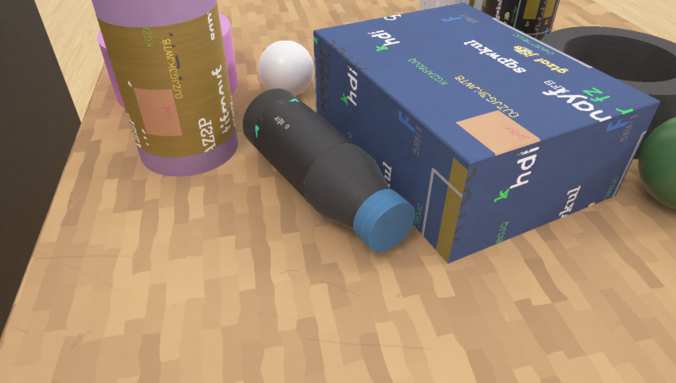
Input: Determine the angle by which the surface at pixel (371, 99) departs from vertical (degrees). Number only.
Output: 0
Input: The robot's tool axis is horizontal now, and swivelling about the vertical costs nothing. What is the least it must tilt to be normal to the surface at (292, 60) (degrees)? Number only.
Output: 42
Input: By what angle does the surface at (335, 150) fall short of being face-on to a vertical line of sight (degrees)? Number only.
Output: 7
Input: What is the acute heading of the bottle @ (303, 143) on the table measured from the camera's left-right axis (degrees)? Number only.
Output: 56
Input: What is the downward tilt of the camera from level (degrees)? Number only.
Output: 40
